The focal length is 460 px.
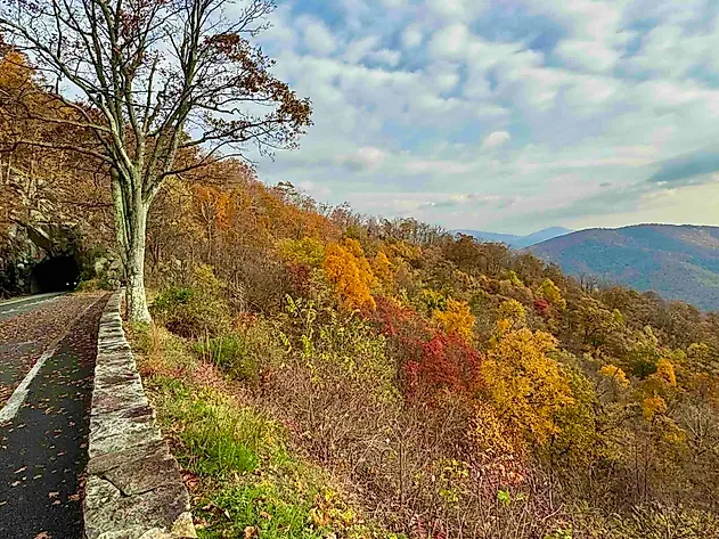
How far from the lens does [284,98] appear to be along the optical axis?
11.5 m

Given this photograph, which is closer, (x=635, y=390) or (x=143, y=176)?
(x=143, y=176)

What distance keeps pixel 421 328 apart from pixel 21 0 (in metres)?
25.7

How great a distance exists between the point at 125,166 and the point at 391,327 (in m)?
19.2

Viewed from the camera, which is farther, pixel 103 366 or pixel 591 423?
pixel 591 423

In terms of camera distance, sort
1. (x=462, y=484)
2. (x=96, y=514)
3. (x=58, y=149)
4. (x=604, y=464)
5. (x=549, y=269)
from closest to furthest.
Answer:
(x=96, y=514)
(x=462, y=484)
(x=58, y=149)
(x=604, y=464)
(x=549, y=269)

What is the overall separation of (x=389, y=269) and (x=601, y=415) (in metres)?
24.9

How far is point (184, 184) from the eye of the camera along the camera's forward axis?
2379 centimetres

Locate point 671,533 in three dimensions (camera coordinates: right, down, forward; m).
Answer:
(7.63, 6.51, 12.10)

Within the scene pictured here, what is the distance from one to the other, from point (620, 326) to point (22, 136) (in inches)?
2428

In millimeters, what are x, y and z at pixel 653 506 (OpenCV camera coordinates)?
(10179, 8276, 17098)

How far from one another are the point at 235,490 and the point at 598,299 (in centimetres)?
7506

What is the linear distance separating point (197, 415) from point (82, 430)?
52.0 inches

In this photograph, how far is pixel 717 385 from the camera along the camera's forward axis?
44.5 m

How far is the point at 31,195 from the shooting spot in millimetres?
33355

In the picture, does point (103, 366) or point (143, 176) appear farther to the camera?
point (143, 176)

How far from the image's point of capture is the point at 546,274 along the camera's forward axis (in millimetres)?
76518

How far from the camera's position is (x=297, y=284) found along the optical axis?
2247 centimetres

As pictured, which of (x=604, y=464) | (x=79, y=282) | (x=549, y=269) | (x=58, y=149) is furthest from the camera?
(x=549, y=269)

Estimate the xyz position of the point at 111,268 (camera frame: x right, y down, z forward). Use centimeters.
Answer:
(-1771, -9, 3132)

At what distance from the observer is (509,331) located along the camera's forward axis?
34569 mm

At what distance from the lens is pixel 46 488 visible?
352 cm

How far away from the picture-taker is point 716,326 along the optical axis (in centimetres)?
6469
